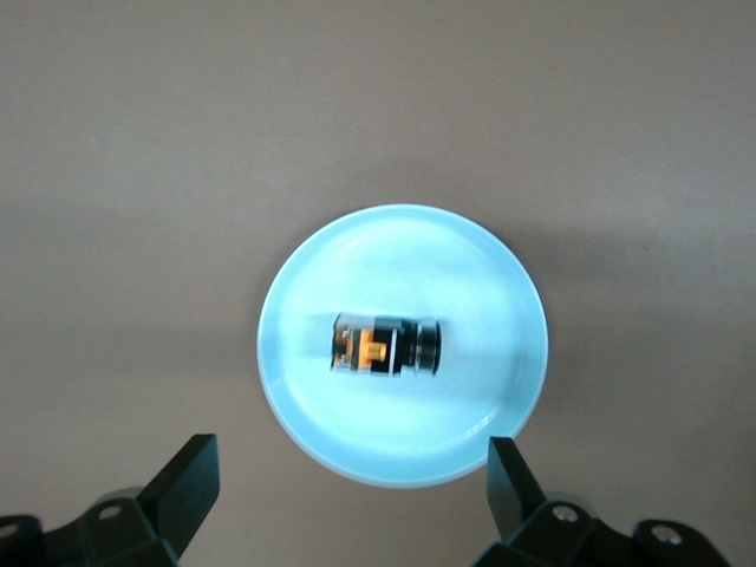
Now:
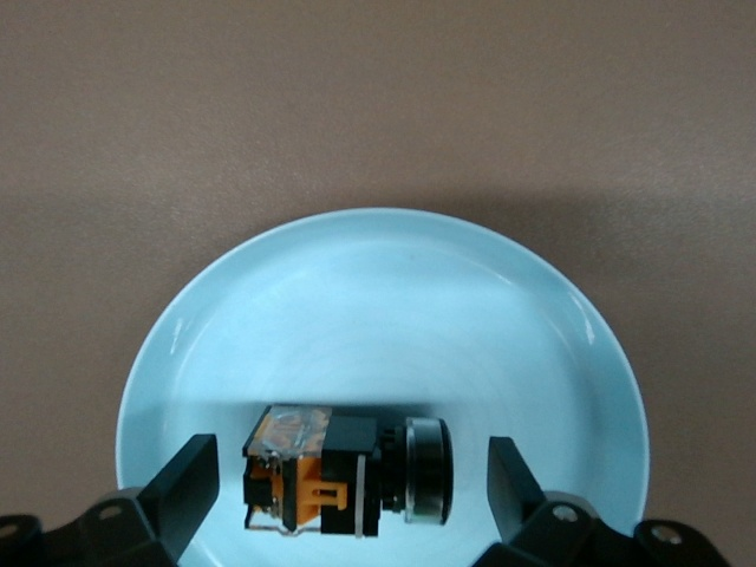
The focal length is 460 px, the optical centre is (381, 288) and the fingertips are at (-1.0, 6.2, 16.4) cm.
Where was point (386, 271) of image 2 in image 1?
[412, 241]
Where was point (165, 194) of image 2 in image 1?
[289, 192]
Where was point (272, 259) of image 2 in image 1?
[348, 230]
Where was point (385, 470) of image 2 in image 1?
[406, 343]
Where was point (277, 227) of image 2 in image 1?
[350, 213]
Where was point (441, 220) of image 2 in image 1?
[443, 214]
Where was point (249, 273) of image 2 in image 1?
[336, 237]
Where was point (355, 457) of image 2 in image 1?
[391, 331]
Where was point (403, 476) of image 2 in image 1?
[415, 347]
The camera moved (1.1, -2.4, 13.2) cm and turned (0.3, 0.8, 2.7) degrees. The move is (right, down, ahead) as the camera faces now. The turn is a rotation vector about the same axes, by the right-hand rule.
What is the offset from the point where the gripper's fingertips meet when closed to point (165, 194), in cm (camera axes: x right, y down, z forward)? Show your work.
In image 1: (289, 192)
Lens distortion: small
Without the rotation = (289, 192) rotated by (-0.3, -0.8, -2.7) degrees = (278, 199)
Parallax in x = 278 - 165 = 113 px
Pixels from centre = 278 - 381 = -103 px
Depth = (focal length * move right - pixels from centre * move ahead) / parallax = (460 * 1.1 - (-103) * 13.2) / 113 = (506 - (-1359.6)) / 113 = 1865.6 / 113 = 16.5 cm
Right of the camera = (x - centre x) * depth / focal length = (165 - 381) * 16.5 / 460 = -7.7 cm
Down from the camera = (y - centre y) * depth / focal length = (194 - 288) * 16.5 / 460 = -3.4 cm
Offset = (right, down, depth) - fingertips = (-7.7, -3.4, 16.5) - (-1.0, 6.2, 16.4) = (-6.7, -9.6, 0.1) cm
Between the fingers? no
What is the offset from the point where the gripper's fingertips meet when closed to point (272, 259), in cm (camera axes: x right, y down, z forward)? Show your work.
In image 1: (348, 230)
Lens distortion: small
Without the rotation = (348, 230) rotated by (-0.3, -0.8, -2.7) degrees = (339, 234)
Parallax in x = 339 - 272 = 67 px
Pixels from centre = 339 - 381 = -42 px
Depth = (focal length * move right - pixels from centre * move ahead) / parallax = (460 * 1.1 - (-42) * 13.2) / 67 = (506 - (-554.4)) / 67 = 1060.4 / 67 = 15.8 cm
Right of the camera = (x - centre x) * depth / focal length = (272 - 381) * 15.8 / 460 = -3.7 cm
Down from the camera = (y - centre y) * depth / focal length = (259 - 288) * 15.8 / 460 = -1.0 cm
Offset = (right, down, depth) - fingertips = (-3.7, -1.0, 15.8) - (-1.0, 6.2, 16.4) = (-2.7, -7.2, -0.6) cm
Between the fingers? no
